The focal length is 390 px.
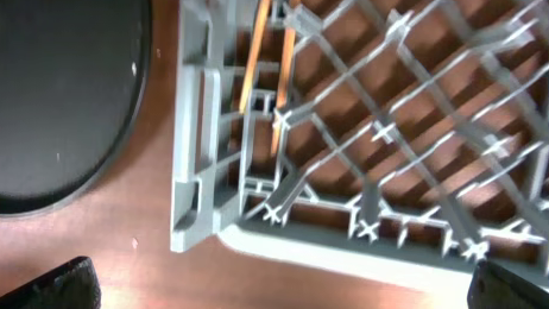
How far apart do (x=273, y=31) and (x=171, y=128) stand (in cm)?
12.2

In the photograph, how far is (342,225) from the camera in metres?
0.30

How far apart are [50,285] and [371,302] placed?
0.938ft

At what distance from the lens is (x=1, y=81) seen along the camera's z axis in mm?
363

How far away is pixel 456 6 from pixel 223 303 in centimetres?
30.6

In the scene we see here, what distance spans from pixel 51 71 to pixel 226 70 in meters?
0.20

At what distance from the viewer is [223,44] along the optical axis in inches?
9.45

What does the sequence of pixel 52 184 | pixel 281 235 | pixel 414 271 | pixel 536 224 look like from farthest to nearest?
pixel 52 184 > pixel 281 235 > pixel 414 271 > pixel 536 224

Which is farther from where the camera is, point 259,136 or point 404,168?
point 259,136

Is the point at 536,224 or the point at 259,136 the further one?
the point at 259,136

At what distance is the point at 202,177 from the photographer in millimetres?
242

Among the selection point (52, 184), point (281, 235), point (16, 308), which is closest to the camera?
point (16, 308)

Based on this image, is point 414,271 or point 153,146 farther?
point 153,146

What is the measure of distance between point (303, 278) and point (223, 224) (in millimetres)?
96

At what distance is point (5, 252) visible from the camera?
0.41m

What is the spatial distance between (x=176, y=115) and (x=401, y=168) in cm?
15.2

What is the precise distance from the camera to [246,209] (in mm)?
314

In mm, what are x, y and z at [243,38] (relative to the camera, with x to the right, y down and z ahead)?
(-23, -85, 280)

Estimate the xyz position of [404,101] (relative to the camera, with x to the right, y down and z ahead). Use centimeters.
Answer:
(8.8, -3.6, 25.8)

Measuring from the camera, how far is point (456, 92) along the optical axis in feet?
0.87

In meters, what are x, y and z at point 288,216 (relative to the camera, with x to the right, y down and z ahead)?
(0.011, 0.050, 0.314)

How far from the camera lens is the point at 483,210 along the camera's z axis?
277mm

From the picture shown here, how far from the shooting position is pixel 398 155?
0.939 ft
